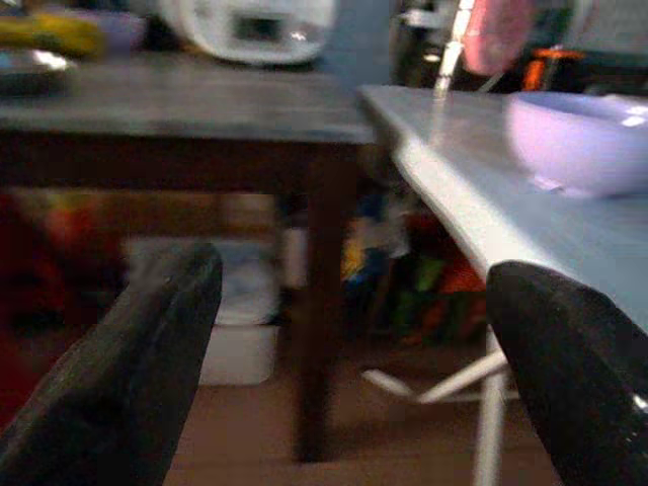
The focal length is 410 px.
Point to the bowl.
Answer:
(582, 136)

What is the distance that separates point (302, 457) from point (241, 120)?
2.241 ft

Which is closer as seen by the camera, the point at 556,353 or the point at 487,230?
the point at 556,353

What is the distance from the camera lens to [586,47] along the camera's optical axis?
2.591ft

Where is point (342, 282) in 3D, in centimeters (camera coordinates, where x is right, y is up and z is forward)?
(2.2, -6.1, 59.9)

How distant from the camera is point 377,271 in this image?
3.254 feet

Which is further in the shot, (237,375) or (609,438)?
(237,375)

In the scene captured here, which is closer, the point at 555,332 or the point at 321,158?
the point at 555,332

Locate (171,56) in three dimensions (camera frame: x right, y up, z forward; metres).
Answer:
(-0.304, 0.362, 0.797)

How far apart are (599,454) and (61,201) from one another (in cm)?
106.6

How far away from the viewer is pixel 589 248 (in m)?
0.257

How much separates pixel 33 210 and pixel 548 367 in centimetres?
107.2

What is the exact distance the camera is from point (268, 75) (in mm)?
722

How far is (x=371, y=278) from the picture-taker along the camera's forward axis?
3.295 feet

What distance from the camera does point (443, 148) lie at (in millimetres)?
417

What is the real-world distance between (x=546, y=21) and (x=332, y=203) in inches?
23.55

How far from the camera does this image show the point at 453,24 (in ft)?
2.353

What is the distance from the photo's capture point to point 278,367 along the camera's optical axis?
3.303 feet
